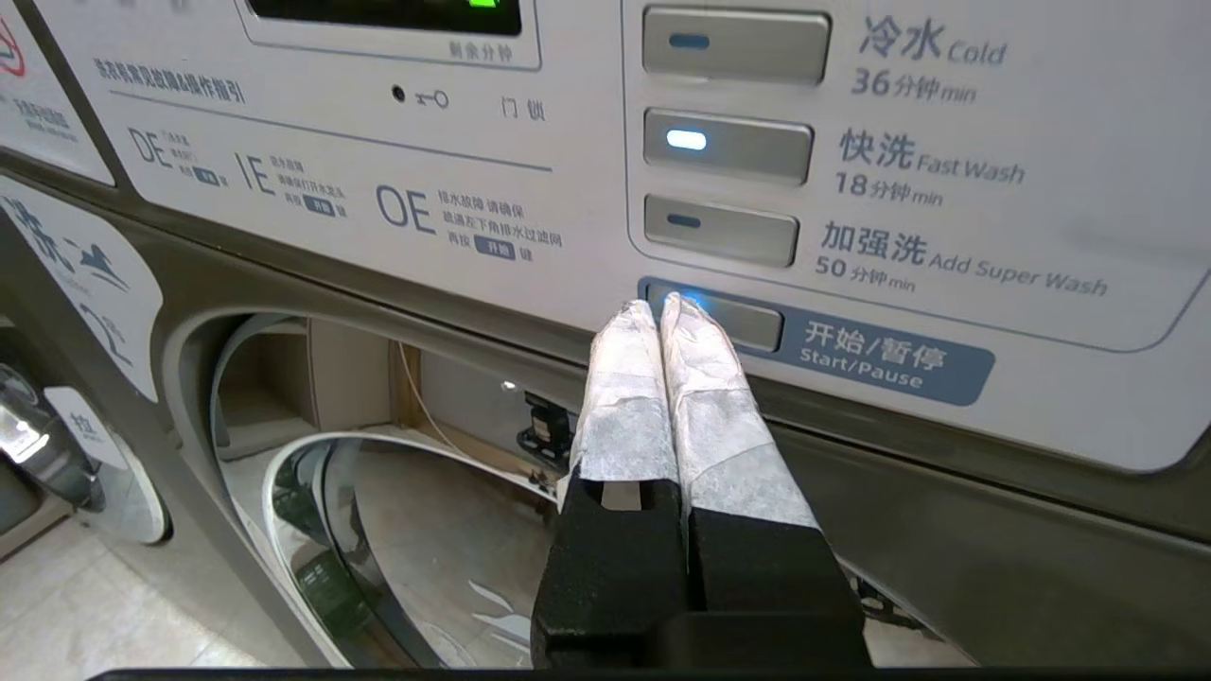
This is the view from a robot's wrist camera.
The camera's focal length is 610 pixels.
- the grey button at 721,230 width: 1.0 centimeters
- the grey button at 721,230 end-to-end length: 3.1 centimeters
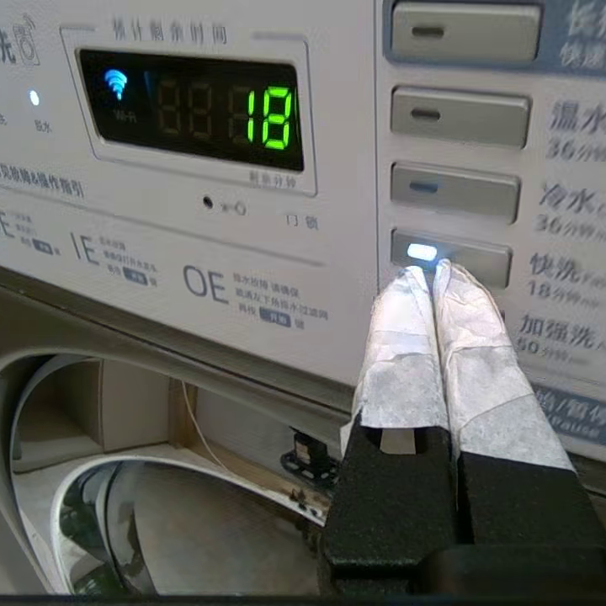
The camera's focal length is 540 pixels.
- the display width: 2.6 centimeters
